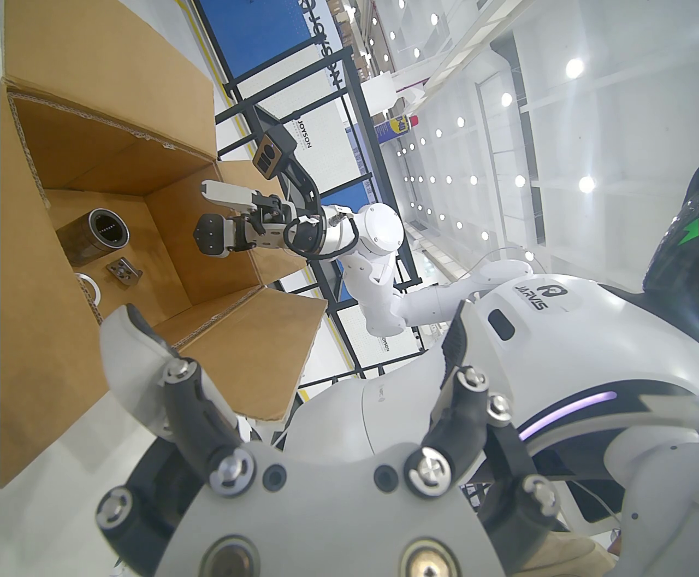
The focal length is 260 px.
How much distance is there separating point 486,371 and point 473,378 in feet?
0.05

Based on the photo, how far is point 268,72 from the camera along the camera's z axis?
2601 millimetres

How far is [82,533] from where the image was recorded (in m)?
0.24

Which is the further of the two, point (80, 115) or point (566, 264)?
point (566, 264)

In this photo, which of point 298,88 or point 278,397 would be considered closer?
point 278,397

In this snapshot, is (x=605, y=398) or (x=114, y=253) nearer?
(x=605, y=398)

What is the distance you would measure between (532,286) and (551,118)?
520.1 cm

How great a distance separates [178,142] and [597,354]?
1.847 feet

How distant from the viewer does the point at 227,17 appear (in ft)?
7.72

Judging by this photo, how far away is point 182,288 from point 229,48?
3261mm

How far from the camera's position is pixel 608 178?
335.9cm

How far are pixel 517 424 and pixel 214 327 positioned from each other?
0.38 meters

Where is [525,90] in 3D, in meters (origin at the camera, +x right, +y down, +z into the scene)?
(3.015, -3.182, 3.822)

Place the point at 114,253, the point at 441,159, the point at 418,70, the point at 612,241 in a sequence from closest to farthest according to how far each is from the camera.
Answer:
the point at 114,253
the point at 612,241
the point at 418,70
the point at 441,159

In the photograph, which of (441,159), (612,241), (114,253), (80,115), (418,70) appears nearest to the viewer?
(80,115)

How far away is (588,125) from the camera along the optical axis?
10.816 ft

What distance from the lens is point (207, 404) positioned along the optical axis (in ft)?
0.23

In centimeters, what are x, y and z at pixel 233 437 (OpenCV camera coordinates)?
(-2.6, 3.7, 6.6)

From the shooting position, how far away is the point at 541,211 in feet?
14.68

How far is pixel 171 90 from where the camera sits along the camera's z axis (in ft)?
1.03

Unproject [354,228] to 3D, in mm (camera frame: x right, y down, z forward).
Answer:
(27, -88, 357)

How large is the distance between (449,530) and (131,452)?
1.419 ft

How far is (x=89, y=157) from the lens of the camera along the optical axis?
28.9 cm
